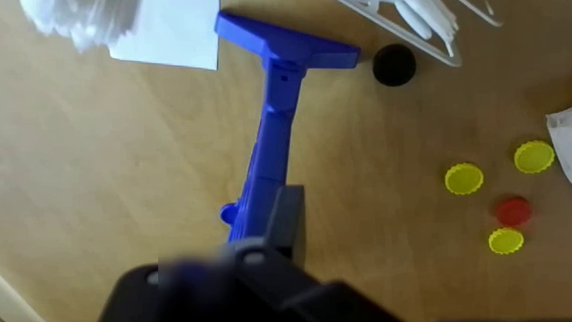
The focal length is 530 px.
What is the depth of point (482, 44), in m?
0.385
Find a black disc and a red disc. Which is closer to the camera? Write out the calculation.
Black disc: pixel (394, 66), depth: about 38.5 cm
Red disc: pixel (514, 211), depth: about 48.5 cm
Comparison: 38.5 < 48.5
Answer: black disc
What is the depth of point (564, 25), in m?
0.377
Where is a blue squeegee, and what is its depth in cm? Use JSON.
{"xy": [275, 139], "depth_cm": 29.6}
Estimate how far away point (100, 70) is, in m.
0.390
